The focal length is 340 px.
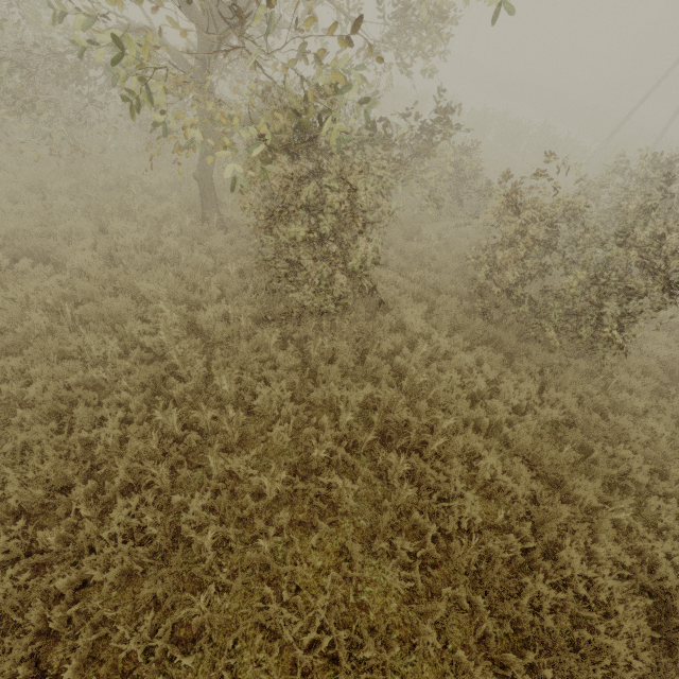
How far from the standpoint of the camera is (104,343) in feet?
20.7

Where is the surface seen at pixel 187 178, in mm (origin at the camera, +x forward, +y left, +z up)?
(10852, 4866, 5138)

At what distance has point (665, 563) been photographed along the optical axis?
190 inches

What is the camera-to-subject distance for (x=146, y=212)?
28.8 ft

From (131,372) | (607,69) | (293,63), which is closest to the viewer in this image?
(293,63)

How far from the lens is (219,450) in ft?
17.1

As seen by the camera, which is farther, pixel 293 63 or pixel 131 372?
pixel 131 372

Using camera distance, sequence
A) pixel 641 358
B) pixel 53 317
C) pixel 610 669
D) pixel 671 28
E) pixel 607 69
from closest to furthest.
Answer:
pixel 610 669 < pixel 53 317 < pixel 641 358 < pixel 671 28 < pixel 607 69

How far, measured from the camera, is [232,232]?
31.2 feet

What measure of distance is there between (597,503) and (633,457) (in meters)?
1.65

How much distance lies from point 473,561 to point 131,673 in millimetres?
4158

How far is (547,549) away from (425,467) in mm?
2180

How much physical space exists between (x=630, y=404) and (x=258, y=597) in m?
7.30

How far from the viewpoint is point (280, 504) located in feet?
16.1

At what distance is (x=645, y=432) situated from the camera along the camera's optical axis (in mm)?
6270

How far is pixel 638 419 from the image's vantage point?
6660mm

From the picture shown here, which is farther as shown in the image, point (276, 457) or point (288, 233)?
point (276, 457)

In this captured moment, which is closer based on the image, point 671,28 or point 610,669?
point 610,669

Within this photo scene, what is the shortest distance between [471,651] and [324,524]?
7.40 feet

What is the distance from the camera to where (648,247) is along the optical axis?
17.6 ft

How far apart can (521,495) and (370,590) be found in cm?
263

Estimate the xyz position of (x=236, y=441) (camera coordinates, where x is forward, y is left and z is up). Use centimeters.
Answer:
(546, 166, -165)
